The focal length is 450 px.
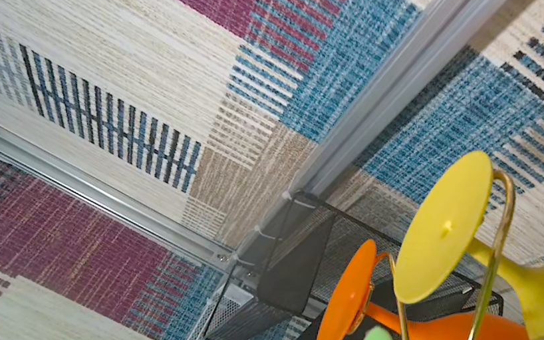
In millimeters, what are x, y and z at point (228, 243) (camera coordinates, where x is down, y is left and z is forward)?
(121, 65, 841)

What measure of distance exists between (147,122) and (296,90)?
237 millimetres

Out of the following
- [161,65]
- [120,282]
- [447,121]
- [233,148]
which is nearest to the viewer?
[447,121]

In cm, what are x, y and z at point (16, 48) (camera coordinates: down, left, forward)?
(-12.8, 27.4, 61.8)

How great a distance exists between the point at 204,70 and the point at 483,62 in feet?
0.925

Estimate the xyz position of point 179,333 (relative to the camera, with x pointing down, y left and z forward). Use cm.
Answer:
(26.0, 14.3, 83.0)

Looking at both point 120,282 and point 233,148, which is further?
point 120,282

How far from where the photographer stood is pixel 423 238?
0.215 metres

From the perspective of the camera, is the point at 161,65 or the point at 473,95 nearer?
the point at 473,95

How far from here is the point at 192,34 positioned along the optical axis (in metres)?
0.462

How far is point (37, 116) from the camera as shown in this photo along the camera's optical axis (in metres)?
0.751

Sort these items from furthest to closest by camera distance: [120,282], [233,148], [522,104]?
[120,282] → [233,148] → [522,104]

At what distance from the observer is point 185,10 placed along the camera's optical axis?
0.443 meters

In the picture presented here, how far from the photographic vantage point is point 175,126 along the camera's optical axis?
1.990ft

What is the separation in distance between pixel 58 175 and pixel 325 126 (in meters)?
0.545

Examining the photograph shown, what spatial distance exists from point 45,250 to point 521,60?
2.516ft

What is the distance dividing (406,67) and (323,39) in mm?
103

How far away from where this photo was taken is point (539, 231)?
1.471ft

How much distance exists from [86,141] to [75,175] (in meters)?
0.136

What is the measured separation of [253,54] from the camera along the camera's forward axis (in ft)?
1.469

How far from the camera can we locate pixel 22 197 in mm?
858

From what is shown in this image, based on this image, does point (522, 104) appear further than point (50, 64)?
No

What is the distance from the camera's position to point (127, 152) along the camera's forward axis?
2.367ft
